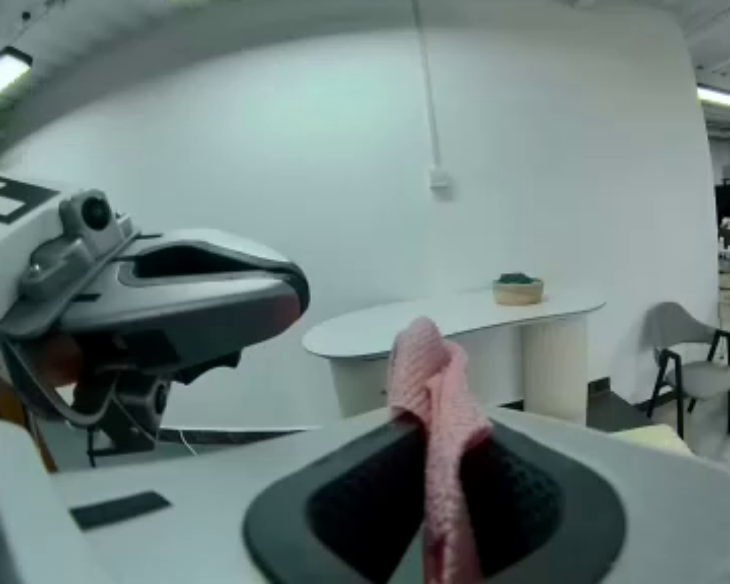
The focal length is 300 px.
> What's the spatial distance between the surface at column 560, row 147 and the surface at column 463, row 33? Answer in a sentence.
The actual distance between the surface at column 560, row 147 and the surface at column 463, row 33 is close to 2.7 feet.
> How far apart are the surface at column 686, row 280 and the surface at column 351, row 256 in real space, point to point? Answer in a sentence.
A straight line from the surface at column 686, row 280 to the surface at column 351, row 256 would be 7.0 feet long.
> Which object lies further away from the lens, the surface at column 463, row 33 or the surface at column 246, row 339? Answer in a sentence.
Between the surface at column 463, row 33 and the surface at column 246, row 339, the greater distance from the camera belongs to the surface at column 463, row 33.
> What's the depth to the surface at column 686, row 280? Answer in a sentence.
In camera coordinates, the surface at column 686, row 280 has a depth of 4.2 feet.
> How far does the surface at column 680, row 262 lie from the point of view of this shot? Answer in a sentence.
In camera coordinates, the surface at column 680, row 262 has a depth of 4.2 feet.
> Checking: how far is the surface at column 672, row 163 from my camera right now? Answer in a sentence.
The camera sees the surface at column 672, row 163 at a depth of 3.8 feet.
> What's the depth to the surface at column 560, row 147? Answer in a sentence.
The estimated depth of the surface at column 560, row 147 from the camera is 4.2 feet.
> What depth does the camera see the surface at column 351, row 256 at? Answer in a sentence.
The surface at column 351, row 256 sits 5.0 feet from the camera.
